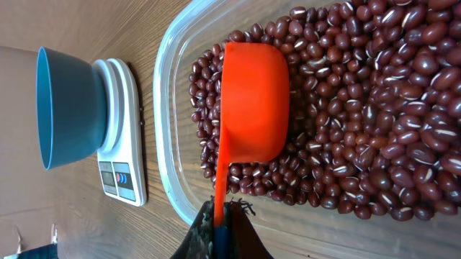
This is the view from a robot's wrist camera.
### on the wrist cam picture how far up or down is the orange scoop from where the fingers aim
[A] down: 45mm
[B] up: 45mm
B

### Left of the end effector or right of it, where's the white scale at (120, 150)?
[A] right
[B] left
B

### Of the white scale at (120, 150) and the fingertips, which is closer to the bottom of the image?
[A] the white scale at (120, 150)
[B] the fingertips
B

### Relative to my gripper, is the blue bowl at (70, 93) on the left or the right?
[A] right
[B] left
B

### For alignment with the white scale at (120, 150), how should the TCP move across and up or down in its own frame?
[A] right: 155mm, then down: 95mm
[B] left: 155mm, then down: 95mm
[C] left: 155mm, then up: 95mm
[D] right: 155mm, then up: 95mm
B

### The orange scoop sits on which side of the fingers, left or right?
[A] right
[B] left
A

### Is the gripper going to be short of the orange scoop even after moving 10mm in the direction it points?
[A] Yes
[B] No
A

